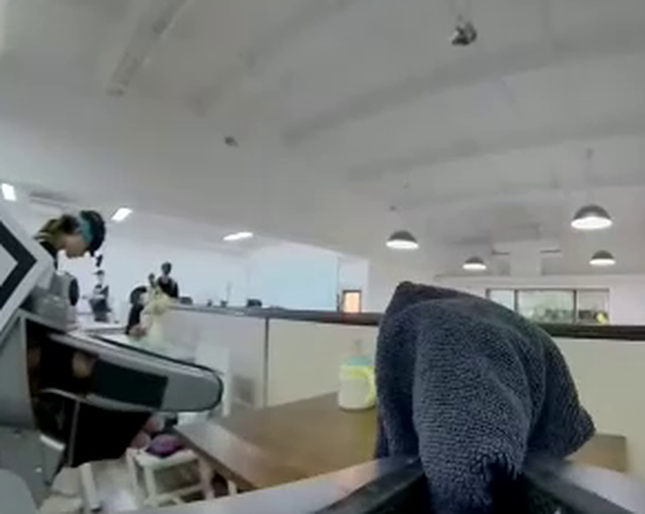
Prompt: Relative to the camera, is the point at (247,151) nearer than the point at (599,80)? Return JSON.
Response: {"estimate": false}

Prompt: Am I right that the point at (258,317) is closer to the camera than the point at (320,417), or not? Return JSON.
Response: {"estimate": false}

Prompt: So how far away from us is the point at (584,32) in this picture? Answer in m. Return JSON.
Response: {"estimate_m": 2.1}

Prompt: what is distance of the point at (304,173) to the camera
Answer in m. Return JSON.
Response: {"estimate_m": 5.9}

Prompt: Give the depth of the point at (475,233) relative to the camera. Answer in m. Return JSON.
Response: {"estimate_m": 6.2}

